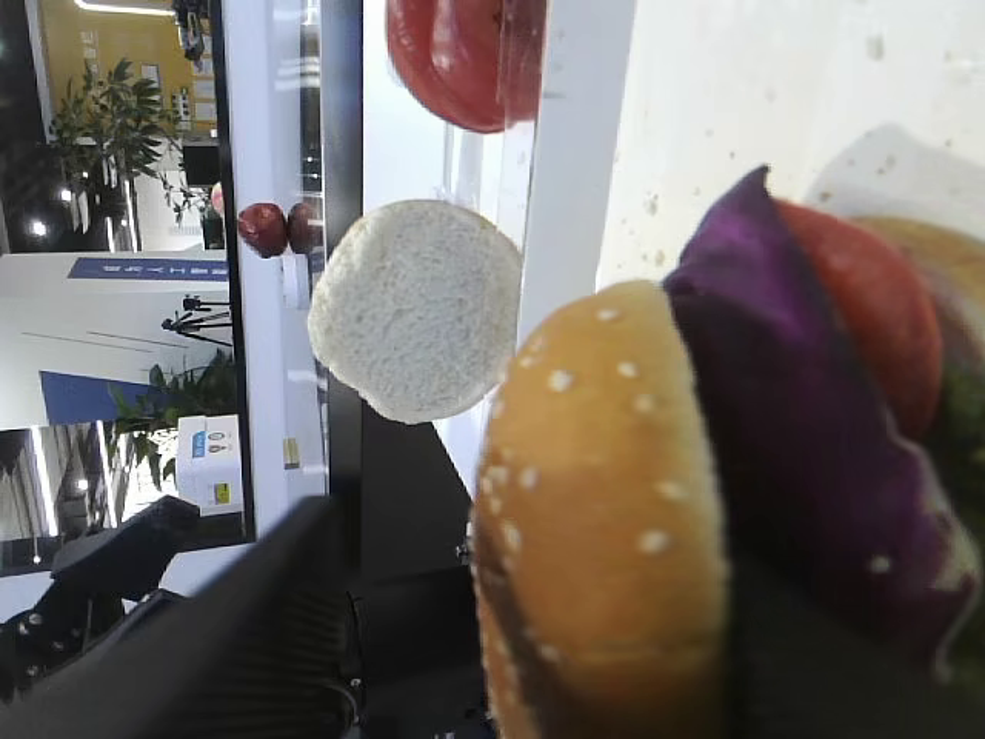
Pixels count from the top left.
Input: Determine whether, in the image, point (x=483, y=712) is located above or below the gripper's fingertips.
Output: below
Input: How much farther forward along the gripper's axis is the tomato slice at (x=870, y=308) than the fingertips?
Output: approximately 0.007 m
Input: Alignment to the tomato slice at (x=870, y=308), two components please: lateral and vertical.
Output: 0.055 m right and 0.039 m up
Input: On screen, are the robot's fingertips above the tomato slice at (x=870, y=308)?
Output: no
